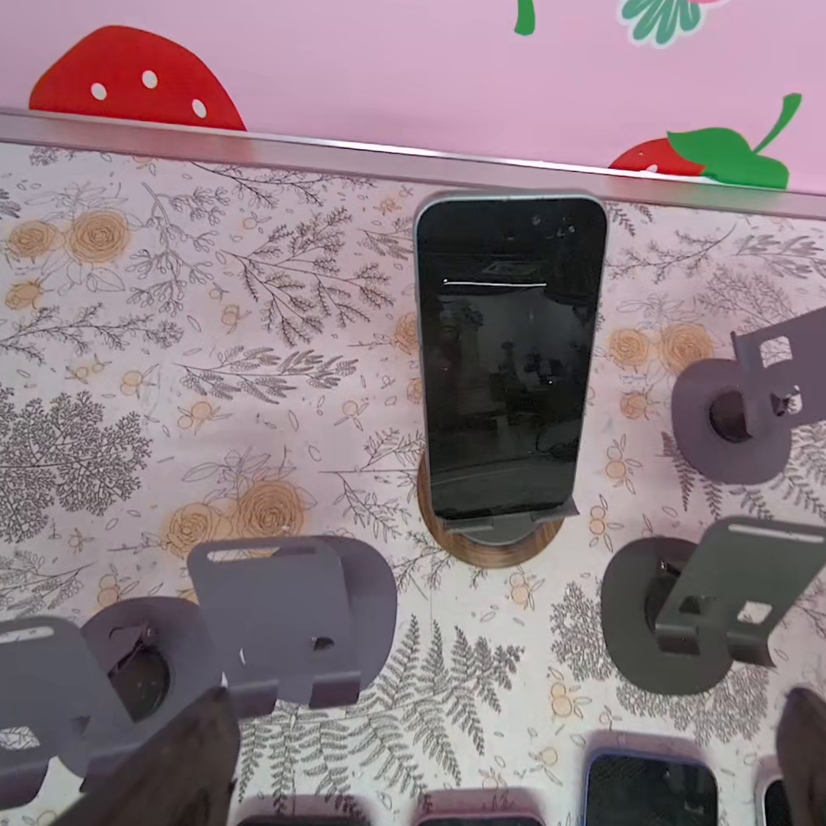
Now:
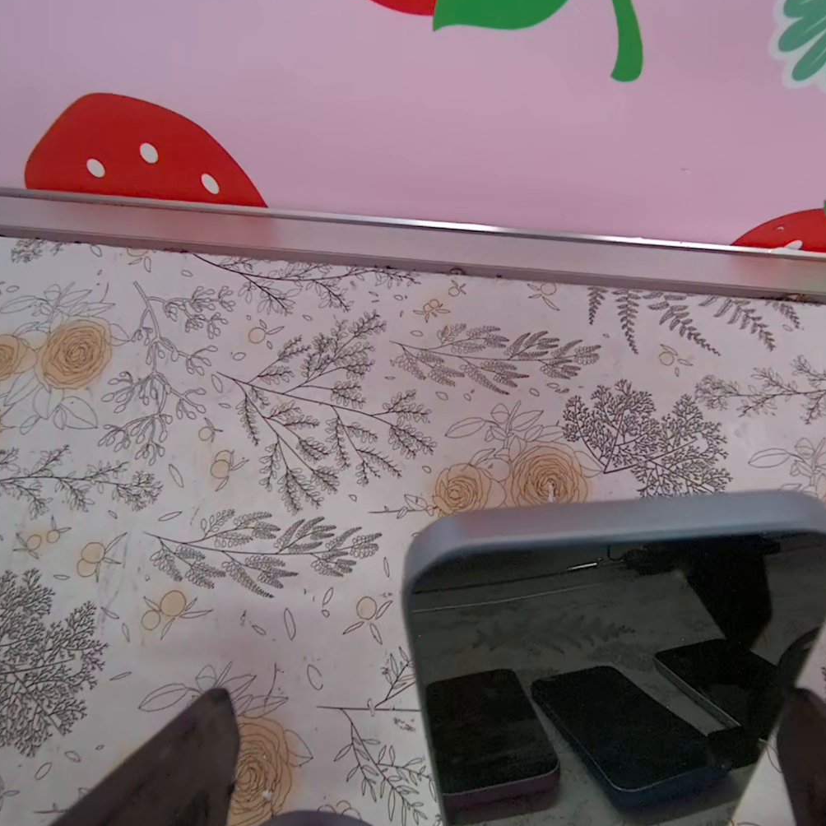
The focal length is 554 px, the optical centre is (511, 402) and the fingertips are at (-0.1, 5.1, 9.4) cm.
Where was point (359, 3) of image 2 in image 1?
out of view
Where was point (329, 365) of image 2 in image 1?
[310, 245]
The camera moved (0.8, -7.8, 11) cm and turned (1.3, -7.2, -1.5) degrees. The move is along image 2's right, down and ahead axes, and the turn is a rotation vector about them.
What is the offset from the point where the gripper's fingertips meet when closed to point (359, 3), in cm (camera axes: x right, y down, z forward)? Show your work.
Match in image 1: out of view, so can't triangulate
Depth ≈ 23.0 cm
Right of the camera ≈ -6.3 cm
Down from the camera ≈ -15.5 cm
From the fingertips = (right, down, depth) - fingertips = (-6.3, -15.5, 23.0) - (-0.1, 5.1, 9.4) = (-6.2, -20.6, 13.6) cm
Would closing now pinch that exact spot? no
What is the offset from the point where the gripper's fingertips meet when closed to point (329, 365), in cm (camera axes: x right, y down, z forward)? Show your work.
Match in image 1: (310, 245)
Lens distortion: small, but non-square pixels can throw off triangulation
Depth ≈ 29.3 cm
Right of the camera ≈ -9.6 cm
Down from the camera ≈ -1.8 cm
From the fingertips = (right, down, depth) - fingertips = (-9.6, -1.8, 29.3) - (-0.1, 5.1, 9.4) = (-9.5, -6.9, 19.9) cm
Would closing now pinch that exact spot? no
